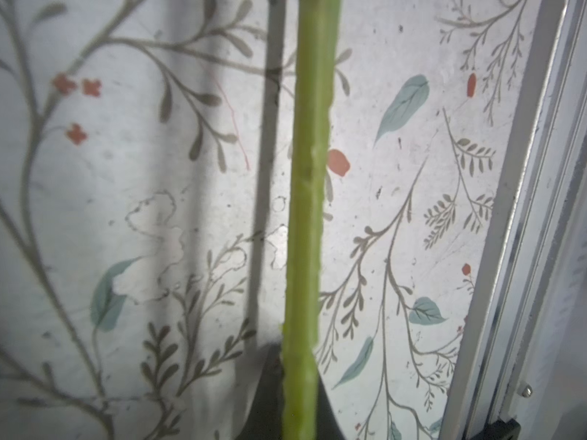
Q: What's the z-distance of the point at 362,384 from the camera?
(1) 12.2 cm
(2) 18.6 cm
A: 1
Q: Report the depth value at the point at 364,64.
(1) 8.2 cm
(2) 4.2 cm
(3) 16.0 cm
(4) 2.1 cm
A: 1
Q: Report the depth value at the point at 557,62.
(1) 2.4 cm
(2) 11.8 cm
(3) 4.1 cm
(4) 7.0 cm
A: 2
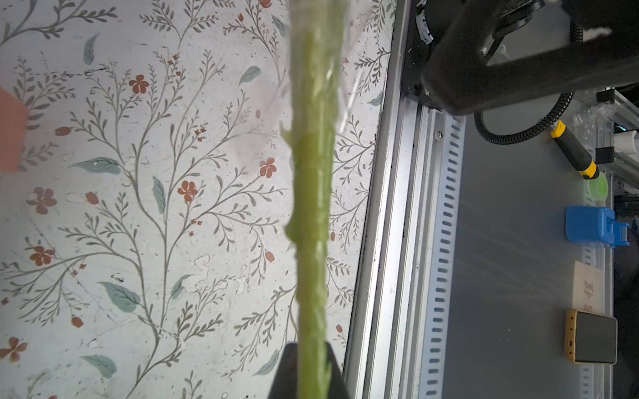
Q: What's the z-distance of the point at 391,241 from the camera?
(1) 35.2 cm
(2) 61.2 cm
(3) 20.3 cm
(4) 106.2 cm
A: 1
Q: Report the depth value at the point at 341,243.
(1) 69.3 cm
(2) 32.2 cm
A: 2
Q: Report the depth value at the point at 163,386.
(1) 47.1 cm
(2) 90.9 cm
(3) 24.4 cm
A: 3
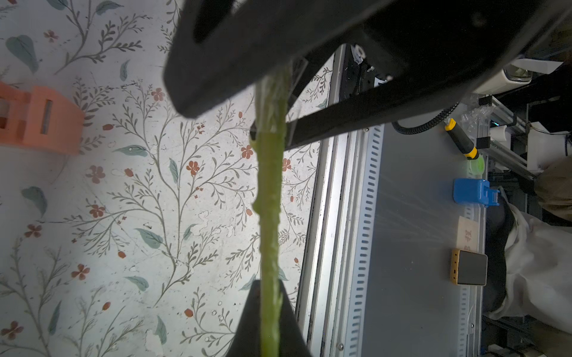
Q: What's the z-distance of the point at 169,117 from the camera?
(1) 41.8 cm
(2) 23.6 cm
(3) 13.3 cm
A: 2
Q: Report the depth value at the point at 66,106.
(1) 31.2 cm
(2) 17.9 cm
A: 2
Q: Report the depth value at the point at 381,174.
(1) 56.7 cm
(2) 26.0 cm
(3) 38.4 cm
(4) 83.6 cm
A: 3
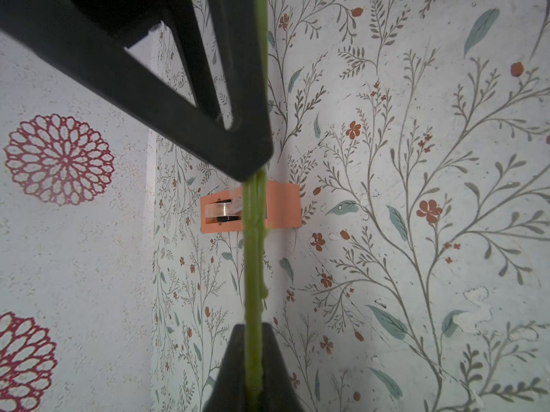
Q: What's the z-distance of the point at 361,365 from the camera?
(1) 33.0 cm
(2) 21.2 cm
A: 2
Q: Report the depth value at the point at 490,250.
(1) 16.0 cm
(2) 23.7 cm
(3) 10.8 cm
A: 1
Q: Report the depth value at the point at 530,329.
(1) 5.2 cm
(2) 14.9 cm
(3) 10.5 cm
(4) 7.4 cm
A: 2
